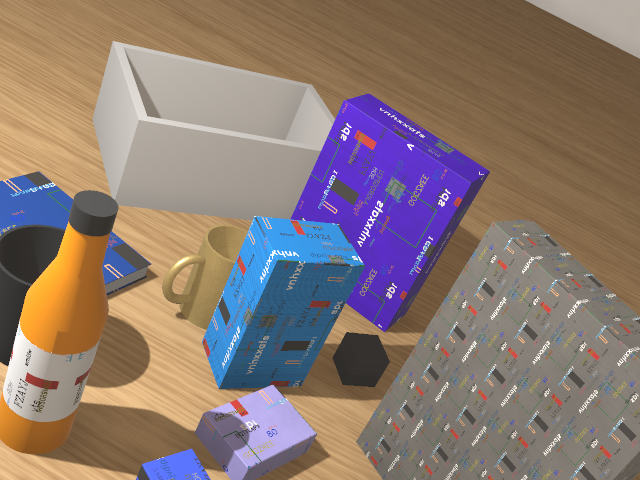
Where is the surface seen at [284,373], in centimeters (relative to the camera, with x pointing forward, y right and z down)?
(77.8, -3.6, 13.5)

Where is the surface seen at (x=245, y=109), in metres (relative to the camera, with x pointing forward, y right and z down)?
(1.132, -0.109, -0.192)

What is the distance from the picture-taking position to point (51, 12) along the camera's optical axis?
1298 mm

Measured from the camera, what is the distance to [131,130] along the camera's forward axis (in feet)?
2.927

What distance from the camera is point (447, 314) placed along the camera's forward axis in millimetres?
669

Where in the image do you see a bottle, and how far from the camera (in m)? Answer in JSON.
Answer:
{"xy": [59, 333], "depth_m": 0.548}

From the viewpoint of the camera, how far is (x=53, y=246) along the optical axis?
69.0 cm

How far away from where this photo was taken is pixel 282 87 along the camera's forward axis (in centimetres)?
113.0

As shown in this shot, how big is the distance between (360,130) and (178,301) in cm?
27.9

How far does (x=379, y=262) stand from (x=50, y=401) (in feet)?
1.428

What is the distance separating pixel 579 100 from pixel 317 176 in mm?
1500

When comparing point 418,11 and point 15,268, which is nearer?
point 15,268

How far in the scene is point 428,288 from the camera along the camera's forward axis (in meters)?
1.057

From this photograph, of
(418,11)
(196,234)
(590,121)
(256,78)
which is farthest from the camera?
(418,11)

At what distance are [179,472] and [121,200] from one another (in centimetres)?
41.5

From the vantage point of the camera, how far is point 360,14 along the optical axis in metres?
2.022

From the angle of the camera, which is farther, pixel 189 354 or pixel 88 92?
pixel 88 92

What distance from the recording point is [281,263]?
67.4 centimetres
